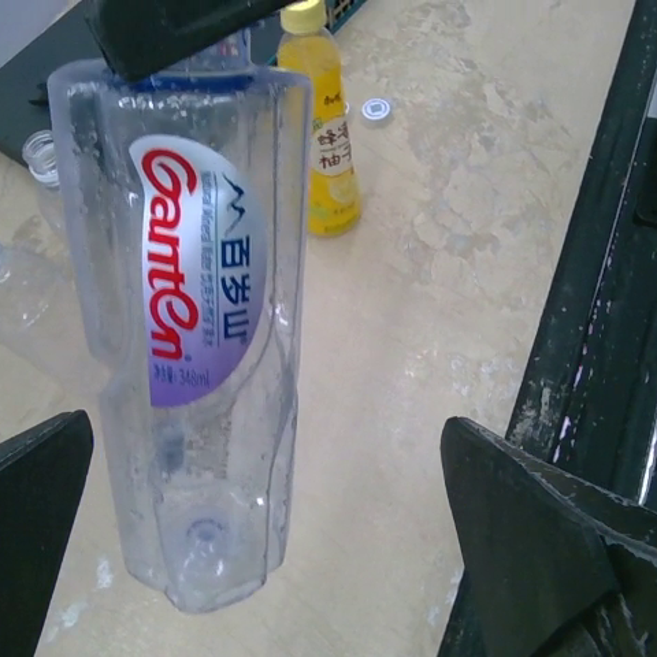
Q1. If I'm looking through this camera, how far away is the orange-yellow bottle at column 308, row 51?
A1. roughly 40.8 cm

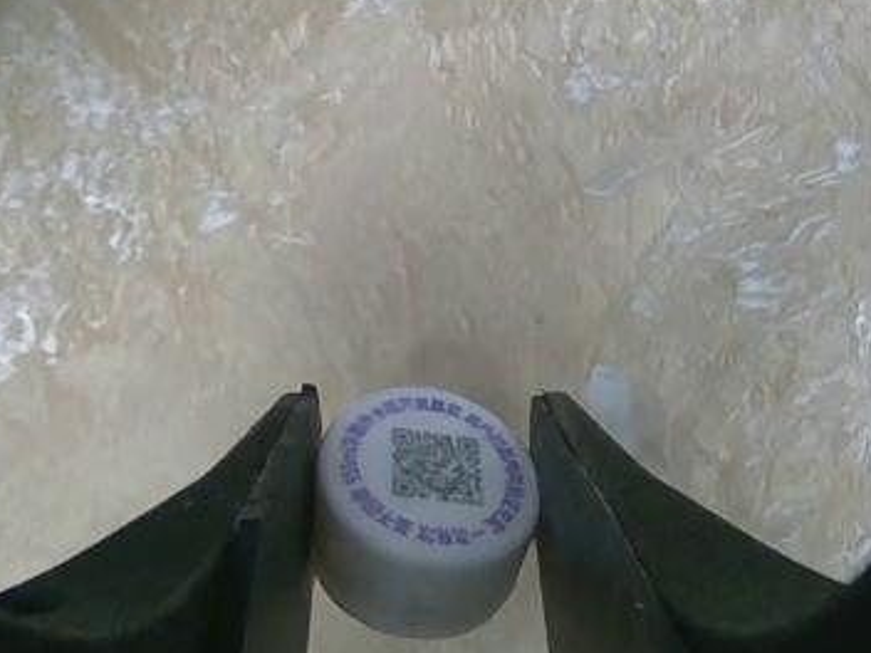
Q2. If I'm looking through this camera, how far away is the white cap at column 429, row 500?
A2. roughly 12.1 cm

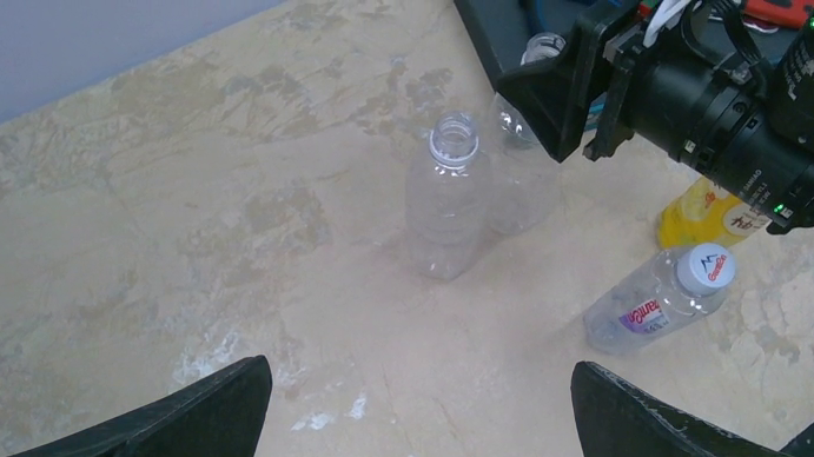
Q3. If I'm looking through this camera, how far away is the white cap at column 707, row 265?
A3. roughly 32.6 cm

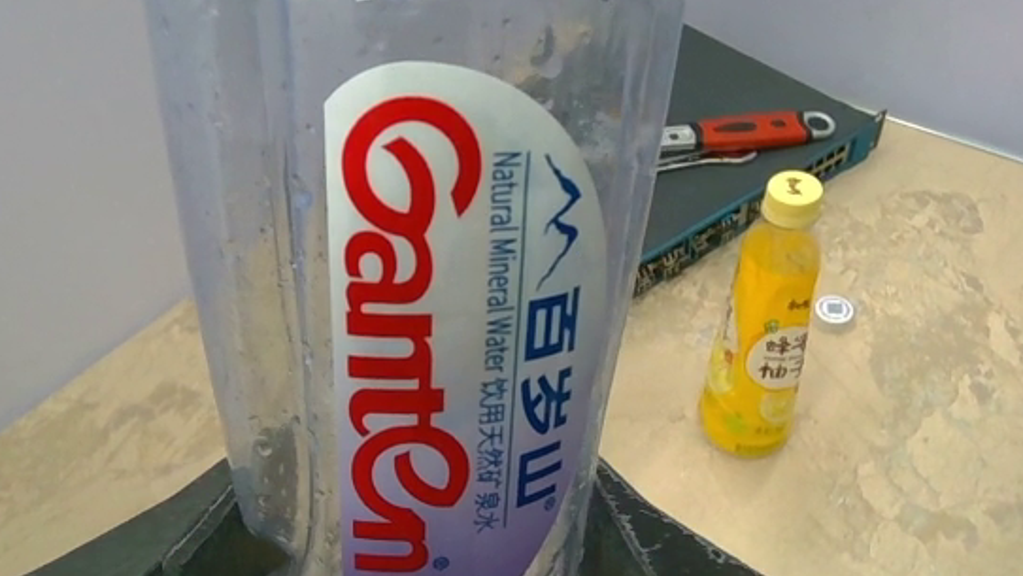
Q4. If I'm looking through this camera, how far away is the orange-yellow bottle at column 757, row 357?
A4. roughly 51.1 cm

